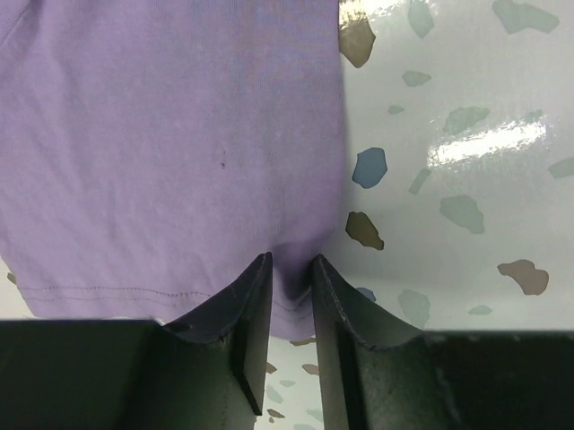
Prompt: how far is it the spot at x=144, y=190 to the spot at x=373, y=402
Measure in cm. Round it. Format: JSON
Response: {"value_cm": 14}

Prompt: So how far away from us is the spot at x=343, y=64 in this picture (cm)? Round it. Format: JSON
Response: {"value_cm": 12}

Prompt: The spot at x=373, y=402 or the spot at x=109, y=25, which one's closer? Format: JSON
Response: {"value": "spot at x=373, y=402"}

Prompt: I'm trying to figure out if the spot at x=48, y=245 or the spot at x=433, y=178 is closer to the camera. Which? Format: JSON
Response: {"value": "spot at x=433, y=178"}

Prompt: which one is more distant the spot at x=144, y=190 or the spot at x=493, y=232
Format: JSON
Response: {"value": "spot at x=144, y=190"}

Prompt: Straight-line distance, the spot at x=343, y=64 to the spot at x=433, y=178 (cm)? Round it. Format: JSON
Response: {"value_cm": 5}

